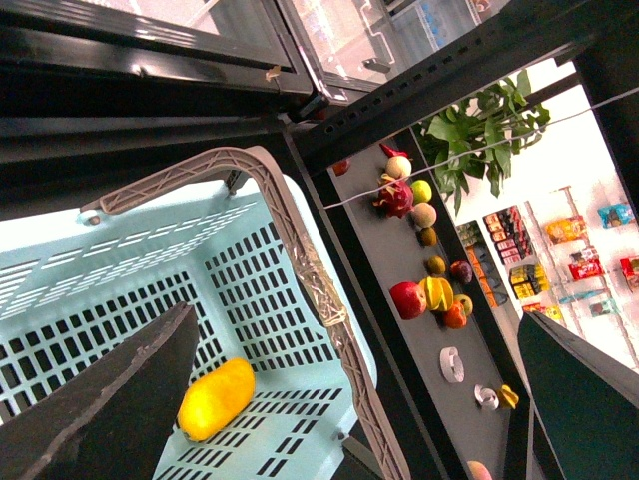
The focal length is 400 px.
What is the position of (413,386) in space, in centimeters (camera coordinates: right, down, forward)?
(21.5, 32.0, 90.1)

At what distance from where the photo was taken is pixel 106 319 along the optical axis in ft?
1.488

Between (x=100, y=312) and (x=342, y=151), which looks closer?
(x=100, y=312)

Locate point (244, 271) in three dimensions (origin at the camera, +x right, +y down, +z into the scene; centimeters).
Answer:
(-10.1, 3.5, 53.8)

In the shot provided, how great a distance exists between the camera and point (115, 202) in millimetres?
259

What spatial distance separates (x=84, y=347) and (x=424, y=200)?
1.180 meters

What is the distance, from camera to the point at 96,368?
7.4 cm

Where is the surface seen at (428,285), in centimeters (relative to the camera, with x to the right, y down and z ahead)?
(32.8, 12.0, 119.1)

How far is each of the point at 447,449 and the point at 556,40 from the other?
0.833 meters

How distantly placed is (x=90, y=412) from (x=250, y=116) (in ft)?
2.262

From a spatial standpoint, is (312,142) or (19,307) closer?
(19,307)

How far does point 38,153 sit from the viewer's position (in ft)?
1.277

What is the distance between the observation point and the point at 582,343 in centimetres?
8.6

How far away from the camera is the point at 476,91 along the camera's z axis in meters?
0.634

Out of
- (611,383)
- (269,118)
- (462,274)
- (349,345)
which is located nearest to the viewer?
(611,383)

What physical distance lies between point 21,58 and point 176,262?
28.9cm

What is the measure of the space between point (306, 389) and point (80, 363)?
26.1 cm

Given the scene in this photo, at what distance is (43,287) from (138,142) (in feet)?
0.720

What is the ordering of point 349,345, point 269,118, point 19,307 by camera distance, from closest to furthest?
point 349,345 → point 19,307 → point 269,118

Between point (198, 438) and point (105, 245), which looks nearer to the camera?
point (105, 245)

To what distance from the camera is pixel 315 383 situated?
0.516m

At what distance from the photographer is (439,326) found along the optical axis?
1267 millimetres

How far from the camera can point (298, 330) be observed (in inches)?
20.63
